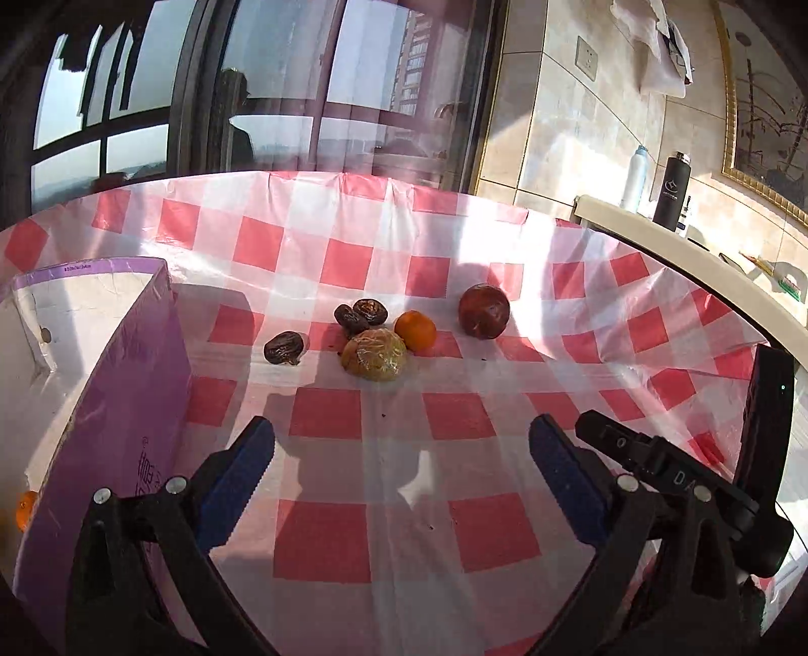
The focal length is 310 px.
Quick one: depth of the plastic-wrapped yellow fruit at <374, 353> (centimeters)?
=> Its depth is about 28 cm.
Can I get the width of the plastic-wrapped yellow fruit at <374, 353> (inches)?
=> Looks like 2 in.
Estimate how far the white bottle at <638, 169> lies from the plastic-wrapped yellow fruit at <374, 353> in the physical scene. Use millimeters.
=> That's roughly 709 mm.
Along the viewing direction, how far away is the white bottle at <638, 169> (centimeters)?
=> Its depth is about 48 cm.
